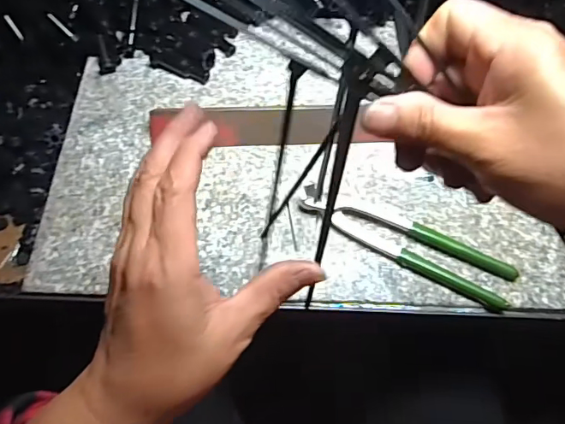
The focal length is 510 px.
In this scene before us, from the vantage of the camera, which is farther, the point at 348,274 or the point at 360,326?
the point at 360,326

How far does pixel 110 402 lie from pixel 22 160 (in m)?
0.34

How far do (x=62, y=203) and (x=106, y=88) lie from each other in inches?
5.67

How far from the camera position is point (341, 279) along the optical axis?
0.44 meters

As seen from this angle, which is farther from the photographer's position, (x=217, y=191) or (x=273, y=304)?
(x=217, y=191)

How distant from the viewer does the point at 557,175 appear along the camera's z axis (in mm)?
186

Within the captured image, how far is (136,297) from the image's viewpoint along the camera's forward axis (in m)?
0.23

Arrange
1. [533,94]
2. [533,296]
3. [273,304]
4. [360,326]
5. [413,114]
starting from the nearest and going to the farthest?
[533,94] → [413,114] → [273,304] → [533,296] → [360,326]

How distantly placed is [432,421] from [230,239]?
1.284 feet

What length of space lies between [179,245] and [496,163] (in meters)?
0.14

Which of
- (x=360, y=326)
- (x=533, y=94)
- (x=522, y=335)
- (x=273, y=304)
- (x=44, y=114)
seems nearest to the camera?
(x=533, y=94)

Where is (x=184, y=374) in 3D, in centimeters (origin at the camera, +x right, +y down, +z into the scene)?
(-4.5, 7.5, 23.3)

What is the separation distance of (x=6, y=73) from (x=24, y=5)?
0.255 feet

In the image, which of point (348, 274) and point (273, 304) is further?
point (348, 274)

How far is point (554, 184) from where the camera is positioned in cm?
18.8

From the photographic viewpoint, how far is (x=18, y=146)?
0.50 m

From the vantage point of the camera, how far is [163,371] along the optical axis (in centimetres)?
22.8

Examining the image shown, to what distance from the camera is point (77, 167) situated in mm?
489

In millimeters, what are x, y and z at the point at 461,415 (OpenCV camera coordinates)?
(227, 258, 640)

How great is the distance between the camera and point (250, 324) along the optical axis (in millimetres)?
249

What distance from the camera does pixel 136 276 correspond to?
8.97 inches

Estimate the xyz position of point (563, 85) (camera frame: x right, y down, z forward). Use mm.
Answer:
(103, -46, 184)
